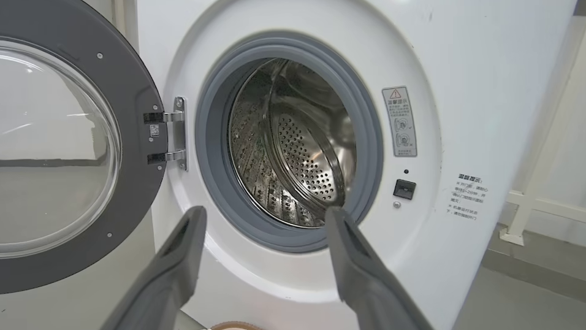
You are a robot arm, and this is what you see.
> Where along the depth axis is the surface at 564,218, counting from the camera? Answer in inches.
About 46.7 inches.
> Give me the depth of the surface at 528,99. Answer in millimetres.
306 millimetres from the camera.
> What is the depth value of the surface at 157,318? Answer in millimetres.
It's about 64 millimetres away.
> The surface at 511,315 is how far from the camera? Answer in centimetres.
About 89.5 centimetres from the camera.
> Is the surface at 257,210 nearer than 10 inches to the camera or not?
No.
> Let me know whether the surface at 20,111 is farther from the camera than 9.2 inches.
Yes.
